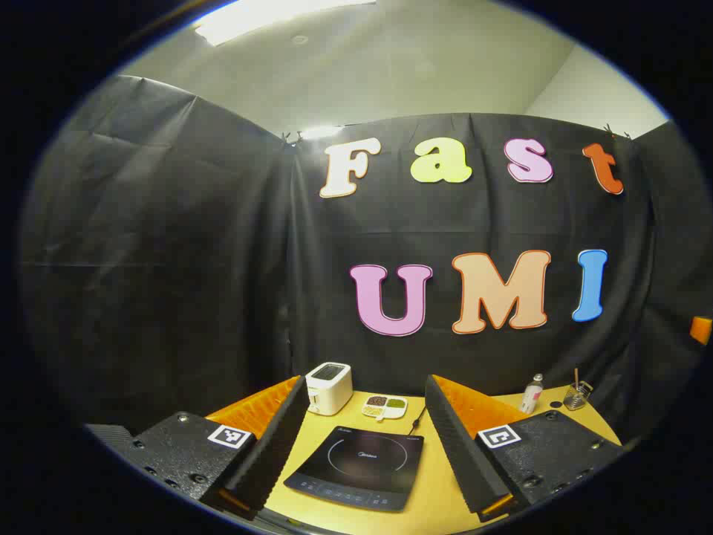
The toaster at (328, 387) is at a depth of 663 mm.
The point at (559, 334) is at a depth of 606 mm.
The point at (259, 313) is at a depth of 831 mm.
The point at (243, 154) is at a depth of 745 mm.
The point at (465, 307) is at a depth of 744 mm.
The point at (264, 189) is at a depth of 863 mm.
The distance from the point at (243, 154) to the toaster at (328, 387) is 994 mm.
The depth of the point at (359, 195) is 890 mm.
